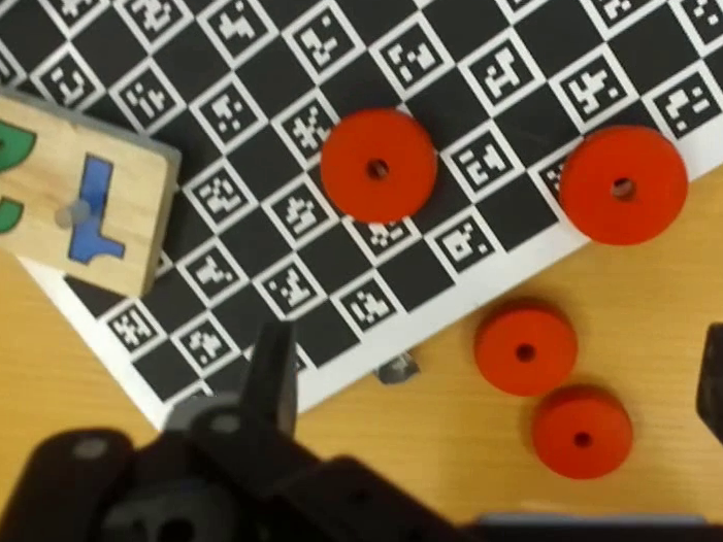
Q1. Out of point (499, 524) and point (600, 420), which one is the farther away?
A1. point (600, 420)

Q2. Find the depth of the wooden peg strip seen at (53, 146). Use inches.
A2. 9.7

Q3. What's the z-distance of point (454, 192) from the camera (inches)?
A3. 9.7

